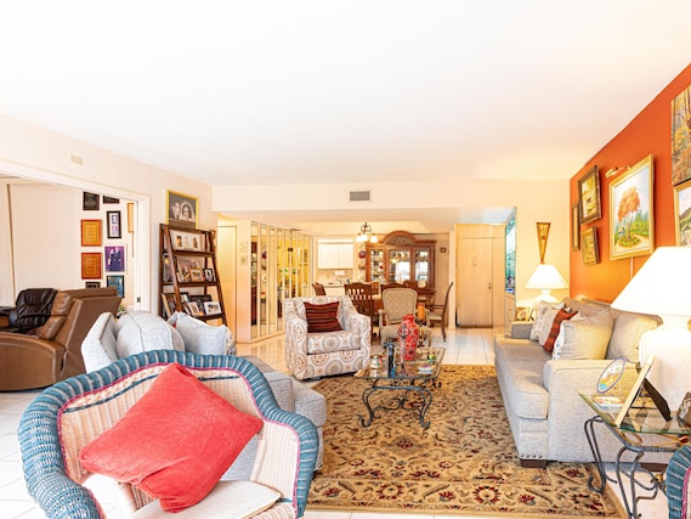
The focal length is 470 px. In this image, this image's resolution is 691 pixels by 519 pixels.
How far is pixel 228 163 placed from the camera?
18.0 feet

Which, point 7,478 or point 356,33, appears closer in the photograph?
point 356,33

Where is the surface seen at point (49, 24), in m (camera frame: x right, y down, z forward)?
(-1.45, -1.15, 2.37)

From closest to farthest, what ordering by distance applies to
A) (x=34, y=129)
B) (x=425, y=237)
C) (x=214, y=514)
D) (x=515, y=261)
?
(x=214, y=514)
(x=34, y=129)
(x=515, y=261)
(x=425, y=237)

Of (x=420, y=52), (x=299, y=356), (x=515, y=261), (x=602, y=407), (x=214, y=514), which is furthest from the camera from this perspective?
(x=515, y=261)

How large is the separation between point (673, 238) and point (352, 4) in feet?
8.20

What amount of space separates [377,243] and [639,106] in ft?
24.7

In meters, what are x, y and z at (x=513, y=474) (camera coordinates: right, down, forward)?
(0.97, 1.24, 2.69)

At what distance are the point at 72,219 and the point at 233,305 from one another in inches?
105

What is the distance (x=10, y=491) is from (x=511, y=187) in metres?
5.86

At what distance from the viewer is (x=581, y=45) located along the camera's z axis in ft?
8.15

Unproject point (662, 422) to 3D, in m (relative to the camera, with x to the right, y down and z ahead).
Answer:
(1.35, 0.69, 1.96)

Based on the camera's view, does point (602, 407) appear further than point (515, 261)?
No

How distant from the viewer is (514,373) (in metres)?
3.19

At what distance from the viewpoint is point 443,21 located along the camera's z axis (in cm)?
224

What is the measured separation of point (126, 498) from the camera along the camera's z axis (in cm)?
152

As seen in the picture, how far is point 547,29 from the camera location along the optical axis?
2319 millimetres

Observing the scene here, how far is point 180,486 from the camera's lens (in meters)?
1.42

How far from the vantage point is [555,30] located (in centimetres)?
233

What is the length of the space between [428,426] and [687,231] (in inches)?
84.5

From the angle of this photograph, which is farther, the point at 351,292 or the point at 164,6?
the point at 351,292

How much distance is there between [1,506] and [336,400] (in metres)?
2.48

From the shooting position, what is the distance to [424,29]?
7.65ft
